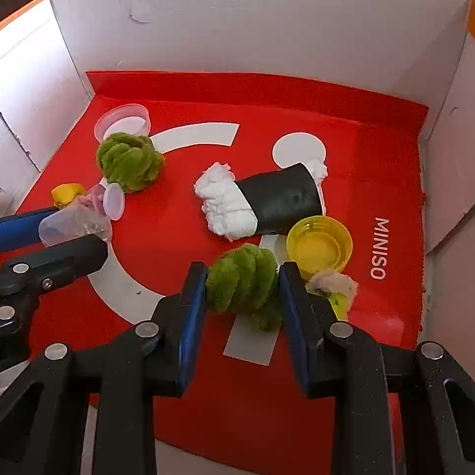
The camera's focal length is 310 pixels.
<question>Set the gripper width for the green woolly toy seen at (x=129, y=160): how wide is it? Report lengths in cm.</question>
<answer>3.3</answer>
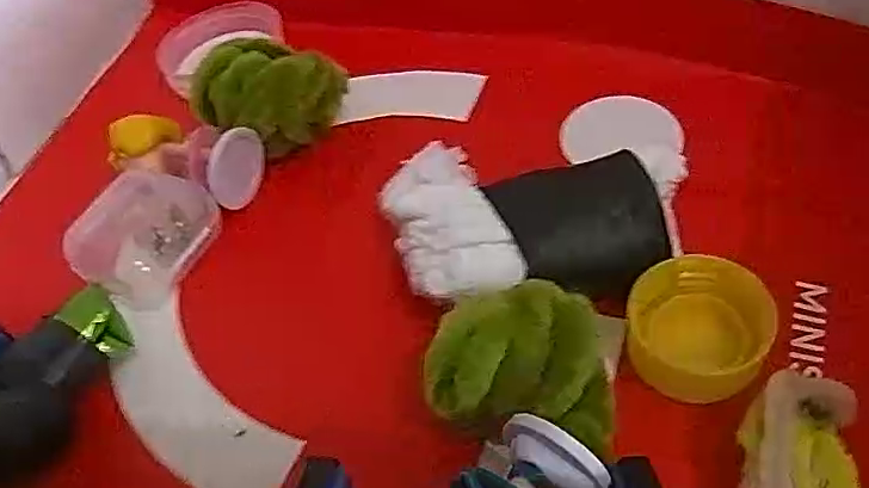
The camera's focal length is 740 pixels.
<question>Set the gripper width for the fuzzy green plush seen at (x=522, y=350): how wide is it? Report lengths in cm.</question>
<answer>3.2</answer>
